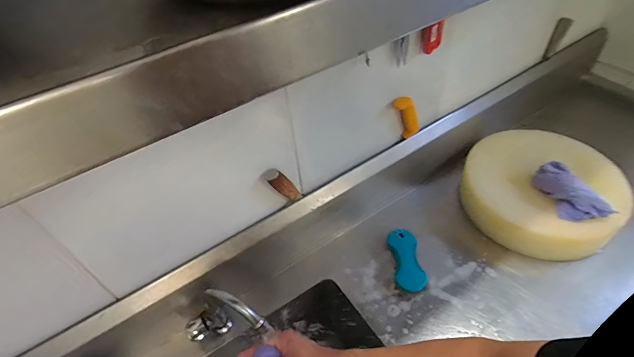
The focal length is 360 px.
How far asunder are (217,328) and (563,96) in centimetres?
131.7

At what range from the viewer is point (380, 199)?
1.061m

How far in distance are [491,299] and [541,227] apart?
0.192 m

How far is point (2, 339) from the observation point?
60.1 centimetres

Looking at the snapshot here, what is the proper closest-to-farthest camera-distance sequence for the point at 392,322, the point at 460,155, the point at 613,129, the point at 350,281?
the point at 392,322, the point at 350,281, the point at 460,155, the point at 613,129

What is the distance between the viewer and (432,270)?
0.823m

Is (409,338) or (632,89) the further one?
(632,89)

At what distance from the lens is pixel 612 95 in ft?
3.992

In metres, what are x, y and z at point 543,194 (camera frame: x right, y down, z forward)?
(0.539, 0.037, 0.862)

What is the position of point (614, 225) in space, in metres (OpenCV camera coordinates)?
(0.631, 0.099, 0.770)

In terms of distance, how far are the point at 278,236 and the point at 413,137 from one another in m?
0.400

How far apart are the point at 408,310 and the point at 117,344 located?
0.597m

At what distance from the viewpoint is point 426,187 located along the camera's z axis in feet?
3.455

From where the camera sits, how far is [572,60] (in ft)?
3.713

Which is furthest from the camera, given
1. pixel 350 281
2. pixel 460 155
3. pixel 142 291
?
pixel 460 155

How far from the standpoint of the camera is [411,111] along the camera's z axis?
802mm

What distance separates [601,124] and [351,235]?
1.067 metres

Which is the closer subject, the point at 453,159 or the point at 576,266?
the point at 576,266

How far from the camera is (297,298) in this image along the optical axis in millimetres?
816

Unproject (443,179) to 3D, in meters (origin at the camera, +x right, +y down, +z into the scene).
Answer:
(0.361, 0.003, 1.039)

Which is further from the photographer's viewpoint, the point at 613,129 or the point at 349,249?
the point at 613,129

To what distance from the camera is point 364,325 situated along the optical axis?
0.765m

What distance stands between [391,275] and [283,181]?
1.126 ft
